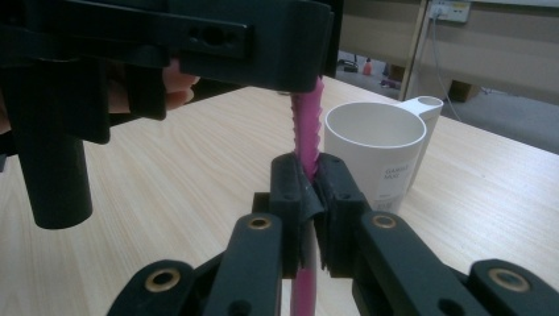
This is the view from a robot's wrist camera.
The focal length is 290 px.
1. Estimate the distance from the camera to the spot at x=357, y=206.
7.0 cm.
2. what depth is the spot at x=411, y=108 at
23.6 cm.
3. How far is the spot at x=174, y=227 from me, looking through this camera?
26.3 cm.
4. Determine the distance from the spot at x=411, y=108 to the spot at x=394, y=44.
154.0 cm.
